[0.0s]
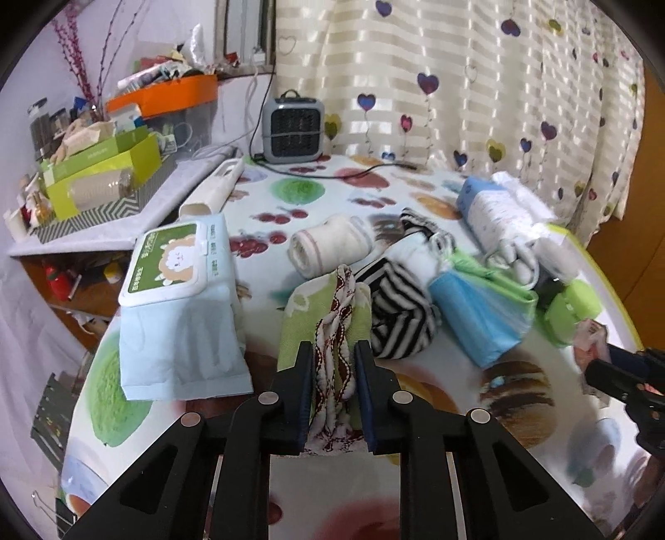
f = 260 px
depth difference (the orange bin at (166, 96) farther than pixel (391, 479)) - 24 cm
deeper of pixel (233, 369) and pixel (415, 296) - Pixel (415, 296)
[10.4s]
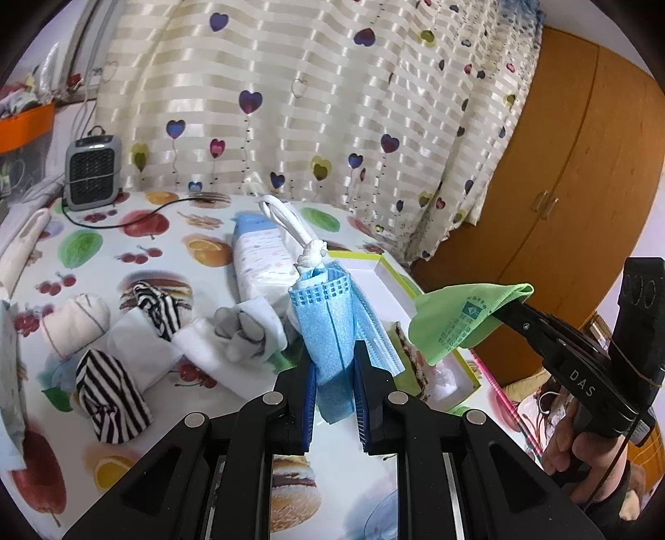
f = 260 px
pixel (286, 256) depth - 28 cm
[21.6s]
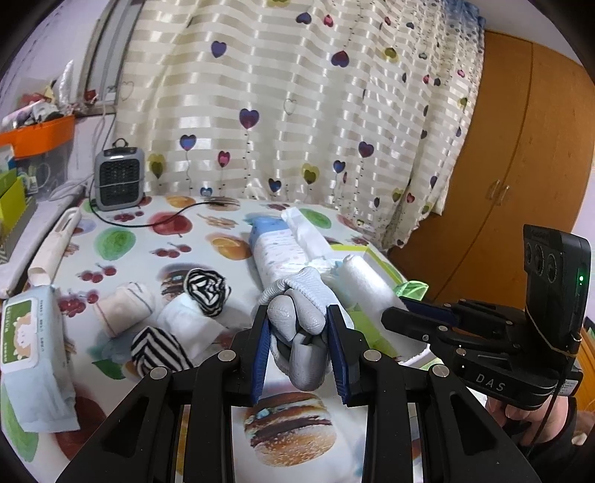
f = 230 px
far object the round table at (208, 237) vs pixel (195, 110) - Pixel (195, 110)
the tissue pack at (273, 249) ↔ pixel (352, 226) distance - 37 cm
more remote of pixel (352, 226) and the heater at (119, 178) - Pixel (352, 226)
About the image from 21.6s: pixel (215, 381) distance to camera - 6 cm
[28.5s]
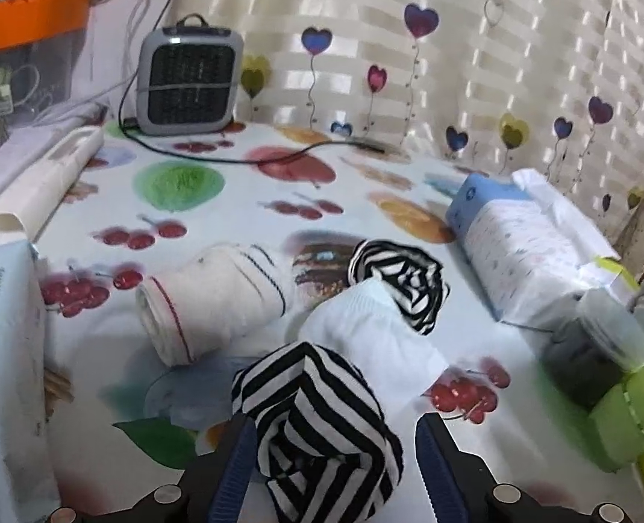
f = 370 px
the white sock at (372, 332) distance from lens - 17 cm
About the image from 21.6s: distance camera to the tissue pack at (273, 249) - 33 cm
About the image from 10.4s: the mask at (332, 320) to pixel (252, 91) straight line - 65 cm
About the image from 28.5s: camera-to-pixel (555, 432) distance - 18 cm
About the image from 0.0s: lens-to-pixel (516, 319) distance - 15 cm
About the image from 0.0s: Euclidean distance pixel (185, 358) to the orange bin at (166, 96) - 58 cm
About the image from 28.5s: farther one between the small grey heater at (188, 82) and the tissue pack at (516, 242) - The small grey heater
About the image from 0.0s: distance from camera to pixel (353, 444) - 10 cm
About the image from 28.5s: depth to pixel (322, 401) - 13 cm
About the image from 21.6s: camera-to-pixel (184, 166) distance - 55 cm
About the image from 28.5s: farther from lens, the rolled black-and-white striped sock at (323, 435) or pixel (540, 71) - Pixel (540, 71)
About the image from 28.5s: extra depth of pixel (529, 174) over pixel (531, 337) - 7 cm
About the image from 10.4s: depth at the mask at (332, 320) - 9 cm
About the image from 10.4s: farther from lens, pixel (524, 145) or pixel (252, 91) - Pixel (524, 145)
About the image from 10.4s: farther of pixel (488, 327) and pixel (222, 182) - Pixel (222, 182)
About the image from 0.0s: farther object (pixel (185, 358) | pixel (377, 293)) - Pixel (377, 293)
